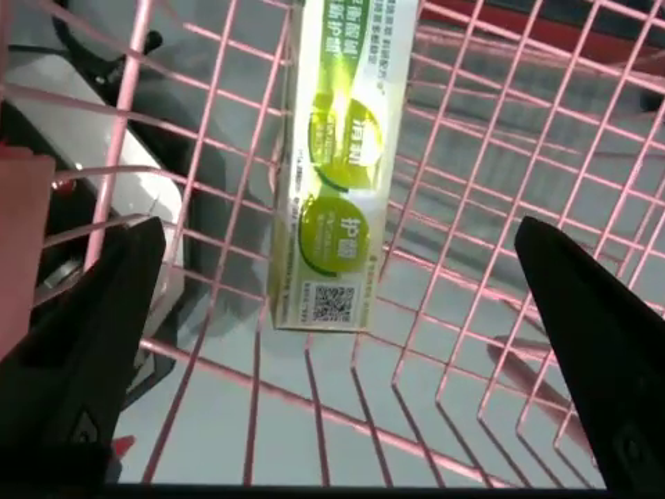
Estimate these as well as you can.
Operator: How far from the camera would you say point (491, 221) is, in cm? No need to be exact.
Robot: 80
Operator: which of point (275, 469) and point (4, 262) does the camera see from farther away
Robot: point (275, 469)
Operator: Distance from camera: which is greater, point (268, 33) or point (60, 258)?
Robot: point (268, 33)
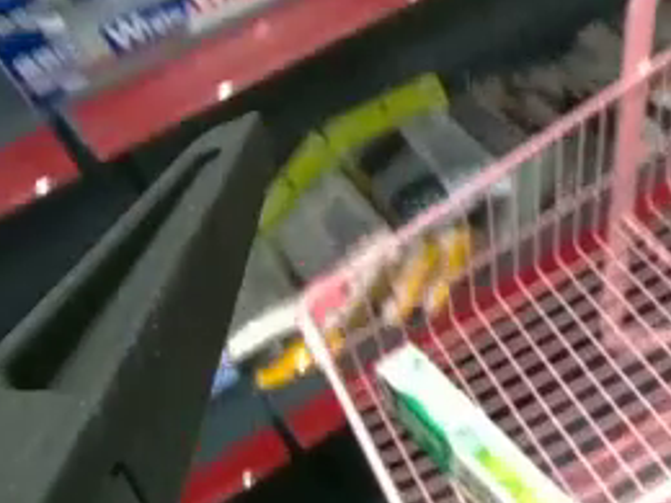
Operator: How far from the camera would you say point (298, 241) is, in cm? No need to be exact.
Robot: 104
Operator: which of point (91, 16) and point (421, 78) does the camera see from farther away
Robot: point (421, 78)
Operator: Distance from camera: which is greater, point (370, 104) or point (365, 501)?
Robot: point (365, 501)
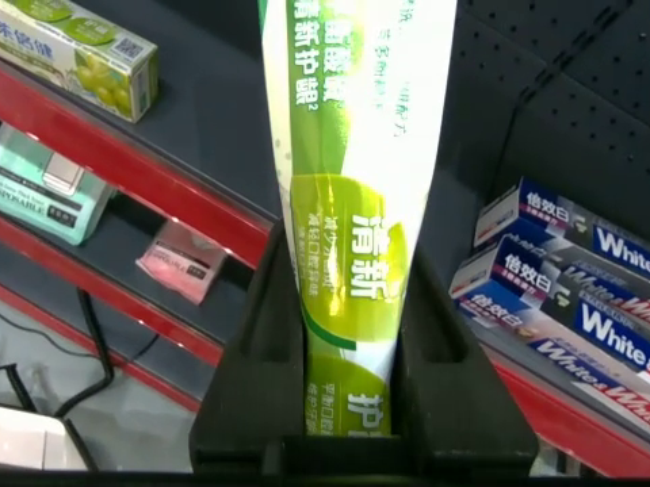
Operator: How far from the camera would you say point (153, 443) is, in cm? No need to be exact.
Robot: 107
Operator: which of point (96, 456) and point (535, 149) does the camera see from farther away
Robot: point (96, 456)
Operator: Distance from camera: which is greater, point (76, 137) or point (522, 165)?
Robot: point (522, 165)
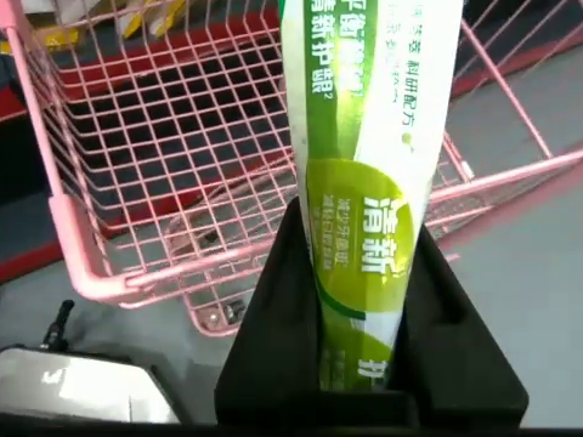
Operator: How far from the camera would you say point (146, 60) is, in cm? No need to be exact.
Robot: 61
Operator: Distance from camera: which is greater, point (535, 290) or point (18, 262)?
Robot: point (535, 290)
